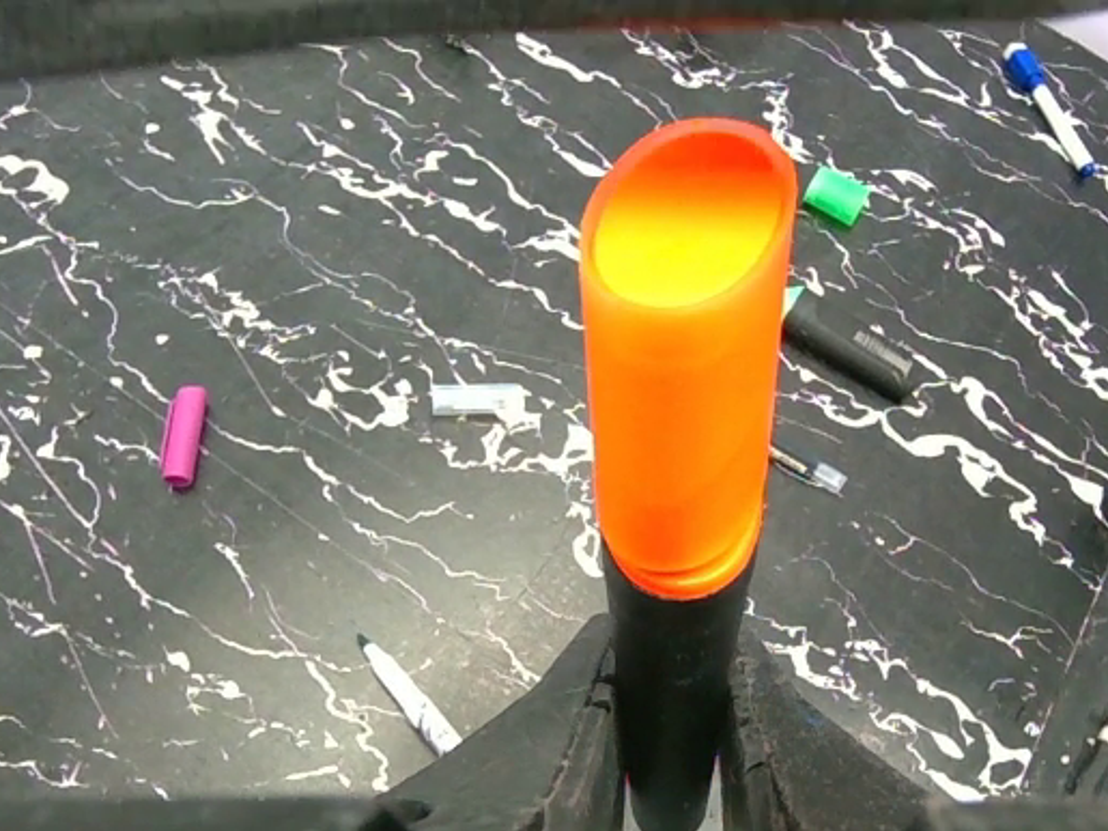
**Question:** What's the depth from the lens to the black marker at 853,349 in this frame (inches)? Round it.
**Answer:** Estimated at 18 inches.

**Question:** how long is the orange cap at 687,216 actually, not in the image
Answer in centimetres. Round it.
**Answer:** Somewhere around 4 centimetres.

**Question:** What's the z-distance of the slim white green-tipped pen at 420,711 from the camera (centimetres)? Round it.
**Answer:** I'd estimate 35 centimetres.

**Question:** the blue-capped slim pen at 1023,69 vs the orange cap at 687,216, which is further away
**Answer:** The blue-capped slim pen, it's more distant.

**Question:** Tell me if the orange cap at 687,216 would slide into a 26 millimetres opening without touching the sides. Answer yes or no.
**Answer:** Yes

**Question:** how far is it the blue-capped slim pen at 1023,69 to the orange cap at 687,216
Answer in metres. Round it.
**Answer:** Straight line: 0.64 metres.

